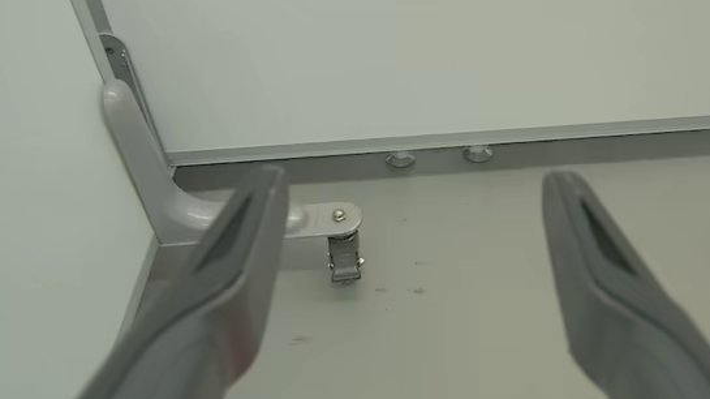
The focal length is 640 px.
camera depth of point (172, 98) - 70.6 cm
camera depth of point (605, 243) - 8.9 cm
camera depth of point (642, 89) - 70.6 cm
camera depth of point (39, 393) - 45.1 cm
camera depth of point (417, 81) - 69.5 cm
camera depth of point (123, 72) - 67.3 cm
